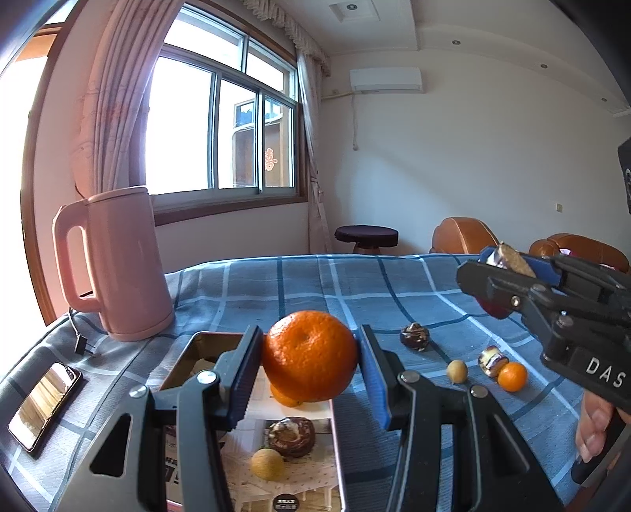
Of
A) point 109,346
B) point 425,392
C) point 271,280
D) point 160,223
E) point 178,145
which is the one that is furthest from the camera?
point 178,145

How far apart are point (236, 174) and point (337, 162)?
1.31m

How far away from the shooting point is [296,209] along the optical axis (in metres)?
2.28

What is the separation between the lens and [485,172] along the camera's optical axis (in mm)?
1846

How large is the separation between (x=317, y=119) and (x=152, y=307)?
242.0cm

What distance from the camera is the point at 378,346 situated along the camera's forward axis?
0.10m

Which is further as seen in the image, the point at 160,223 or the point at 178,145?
the point at 178,145

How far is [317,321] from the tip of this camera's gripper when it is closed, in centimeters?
2.3

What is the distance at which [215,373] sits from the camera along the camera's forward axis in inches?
3.07

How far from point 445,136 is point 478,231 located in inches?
54.30

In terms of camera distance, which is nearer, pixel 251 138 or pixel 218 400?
pixel 218 400

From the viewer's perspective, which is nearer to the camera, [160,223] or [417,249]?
[160,223]

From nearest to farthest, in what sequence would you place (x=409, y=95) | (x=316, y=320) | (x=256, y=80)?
(x=316, y=320), (x=256, y=80), (x=409, y=95)

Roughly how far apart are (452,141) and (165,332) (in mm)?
2730

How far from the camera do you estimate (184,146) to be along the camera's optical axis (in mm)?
1146

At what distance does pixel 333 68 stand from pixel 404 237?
2188 mm

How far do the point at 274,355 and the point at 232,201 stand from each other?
5.176 ft

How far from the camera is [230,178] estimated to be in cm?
157.2

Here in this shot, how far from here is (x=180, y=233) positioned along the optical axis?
1.14m

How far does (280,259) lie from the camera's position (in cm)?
48.8

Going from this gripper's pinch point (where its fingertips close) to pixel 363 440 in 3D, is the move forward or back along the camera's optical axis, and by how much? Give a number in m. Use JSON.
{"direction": "forward", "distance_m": 0.036}

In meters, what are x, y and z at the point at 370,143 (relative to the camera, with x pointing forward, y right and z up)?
(2.283, 0.673, 1.358)

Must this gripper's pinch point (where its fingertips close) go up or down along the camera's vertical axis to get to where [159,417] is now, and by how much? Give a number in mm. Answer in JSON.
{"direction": "down", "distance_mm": 17}

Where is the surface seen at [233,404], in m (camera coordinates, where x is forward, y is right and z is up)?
(0.069, -0.025, -0.045)

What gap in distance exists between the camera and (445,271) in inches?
18.86

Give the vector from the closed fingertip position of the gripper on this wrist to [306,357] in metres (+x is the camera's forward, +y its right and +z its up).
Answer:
(-0.033, 0.000, -0.003)

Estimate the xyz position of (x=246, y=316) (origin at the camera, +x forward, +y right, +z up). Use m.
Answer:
(0.377, -0.100, -0.076)
